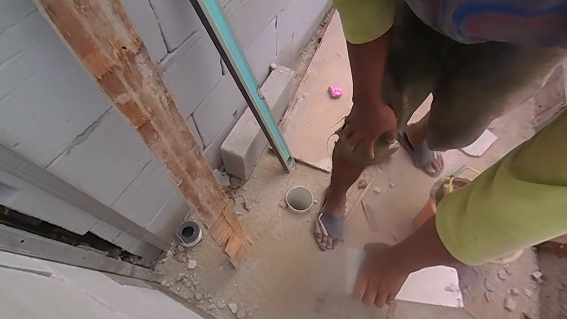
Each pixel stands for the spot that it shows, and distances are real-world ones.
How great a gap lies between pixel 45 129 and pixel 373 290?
713 millimetres

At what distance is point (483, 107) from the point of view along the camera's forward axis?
0.633 meters

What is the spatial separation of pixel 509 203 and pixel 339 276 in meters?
0.808

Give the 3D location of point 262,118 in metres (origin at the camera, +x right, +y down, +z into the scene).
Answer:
(-0.074, -0.144, 0.887)

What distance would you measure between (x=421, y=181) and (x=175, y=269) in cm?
111.0

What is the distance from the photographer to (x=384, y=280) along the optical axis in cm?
56.9

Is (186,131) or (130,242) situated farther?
(130,242)

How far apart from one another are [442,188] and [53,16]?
1.150m

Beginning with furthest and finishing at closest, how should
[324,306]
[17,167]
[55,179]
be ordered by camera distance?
[324,306] → [55,179] → [17,167]

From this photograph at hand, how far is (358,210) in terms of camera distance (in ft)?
3.625

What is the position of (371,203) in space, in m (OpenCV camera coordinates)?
(0.388, 0.195, 1.120)

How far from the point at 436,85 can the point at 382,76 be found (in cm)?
13.5

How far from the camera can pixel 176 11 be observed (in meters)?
0.581

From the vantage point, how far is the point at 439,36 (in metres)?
0.517

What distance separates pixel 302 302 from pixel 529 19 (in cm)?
97.5

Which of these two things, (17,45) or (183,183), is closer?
(17,45)

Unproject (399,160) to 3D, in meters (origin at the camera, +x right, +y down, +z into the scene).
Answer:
(0.555, 0.004, 1.217)

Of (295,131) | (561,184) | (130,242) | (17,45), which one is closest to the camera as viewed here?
(561,184)

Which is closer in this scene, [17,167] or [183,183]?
[17,167]

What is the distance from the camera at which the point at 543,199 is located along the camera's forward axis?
256mm

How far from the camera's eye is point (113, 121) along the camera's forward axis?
1.797 feet

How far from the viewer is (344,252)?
3.374 feet

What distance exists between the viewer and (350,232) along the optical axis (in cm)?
105.8
